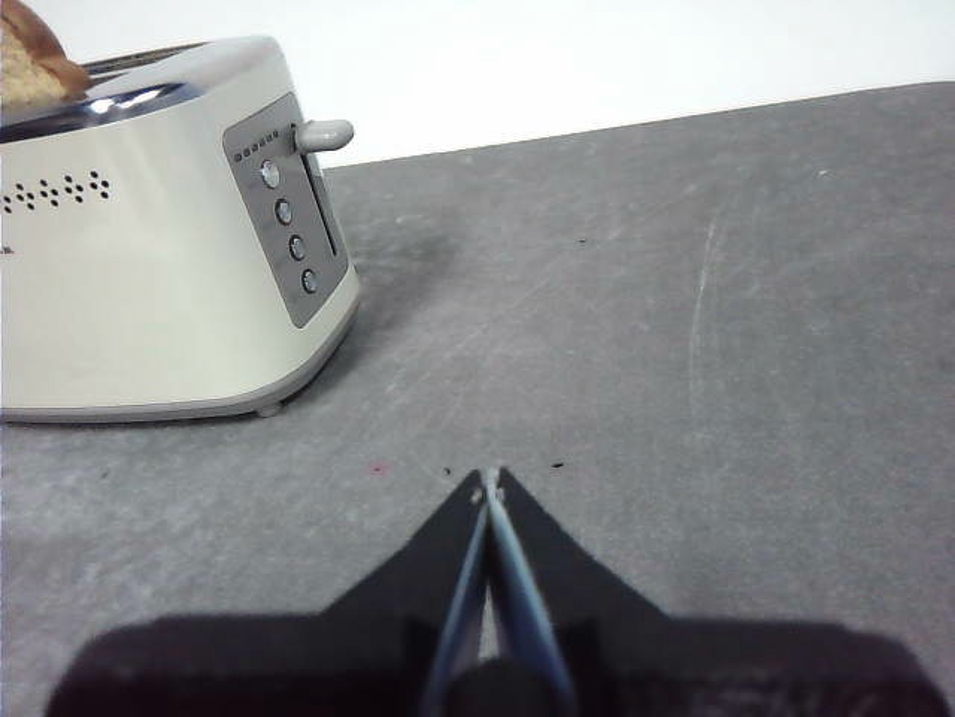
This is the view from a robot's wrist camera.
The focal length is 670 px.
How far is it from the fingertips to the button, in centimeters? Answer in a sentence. That's about 27.8 centimetres.
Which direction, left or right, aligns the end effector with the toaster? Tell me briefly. Left!
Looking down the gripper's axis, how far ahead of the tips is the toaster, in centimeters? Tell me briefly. Around 20.9 centimetres forward.
